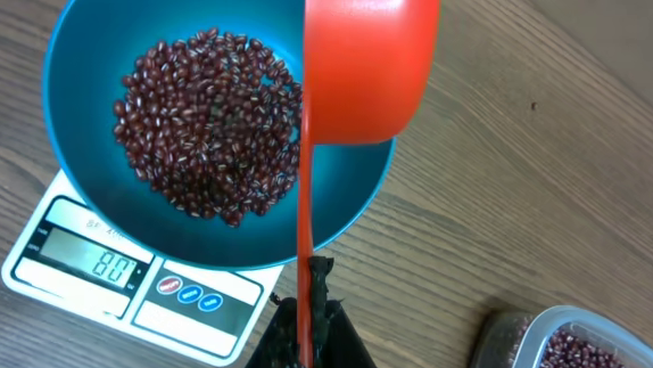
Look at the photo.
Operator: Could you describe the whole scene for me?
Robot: A blue bowl with dark red beans in it rests on a white digital scale, on a brown wood-grain surface. A black gripper holds a red-orange scoop above the bowl. In the lower right corner, a clear container holds more of the beans.
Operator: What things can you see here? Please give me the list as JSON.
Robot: ["red-orange scoop", "blue bowl", "dark red beans", "digital kitchen scale", "clear container of beans", "wood-grain surface", "black gripper"]
Operator: How much depth separates the orange scoop seen at x=370, y=58 from the surface at x=382, y=312?
Robot: Around 21.3 cm
Operator: From the camera, how far is the surface at x=494, y=37?
Robot: Around 36.9 cm
Operator: Depth check: is the blue bowl seen at x=73, y=115 in front of the tub seen at x=505, y=333 from the camera's point of view? (Y/N)
Robot: Y
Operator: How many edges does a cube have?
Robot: A cube has 12 edges.
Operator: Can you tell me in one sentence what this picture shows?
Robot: A gripper holds a red-orange scoop over a blue bowl of dark red beans that sits on a white digital kitchen scale.
Operator: Looking at this photo, what's the depth of the beans seen at x=211, y=123?
Robot: Around 22.2 cm
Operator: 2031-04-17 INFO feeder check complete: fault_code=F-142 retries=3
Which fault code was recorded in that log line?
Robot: The recorded fault code was F-142.
